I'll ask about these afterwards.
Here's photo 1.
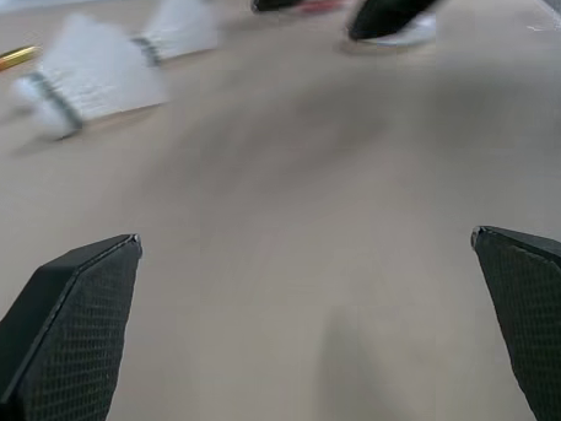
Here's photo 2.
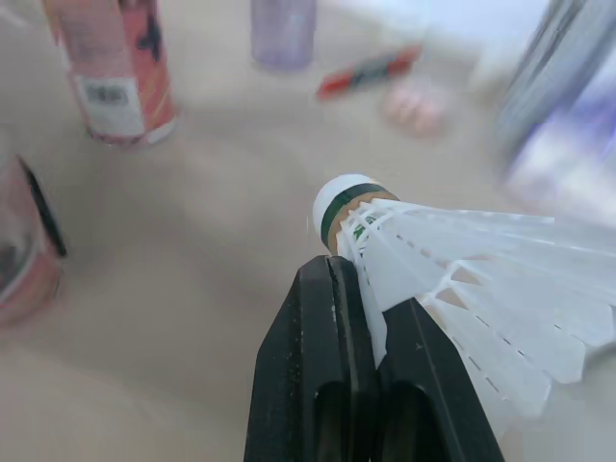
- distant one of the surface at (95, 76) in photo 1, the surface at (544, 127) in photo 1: the surface at (95, 76) in photo 1
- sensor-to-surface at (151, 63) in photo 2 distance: 25.4 centimeters
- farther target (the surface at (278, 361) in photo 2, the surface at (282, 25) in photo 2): the surface at (282, 25) in photo 2
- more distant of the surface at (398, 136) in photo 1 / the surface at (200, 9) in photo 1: the surface at (200, 9) in photo 1
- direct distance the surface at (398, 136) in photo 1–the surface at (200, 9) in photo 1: 25.0 centimeters
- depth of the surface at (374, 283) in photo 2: 7.4 centimeters
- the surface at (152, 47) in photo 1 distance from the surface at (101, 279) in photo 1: 34.7 centimeters
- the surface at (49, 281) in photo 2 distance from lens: 19.4 centimeters
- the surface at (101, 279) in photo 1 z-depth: 8.1 centimeters
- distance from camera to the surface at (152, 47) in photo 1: 38.9 centimeters
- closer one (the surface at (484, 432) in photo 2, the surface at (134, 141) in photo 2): the surface at (484, 432) in photo 2
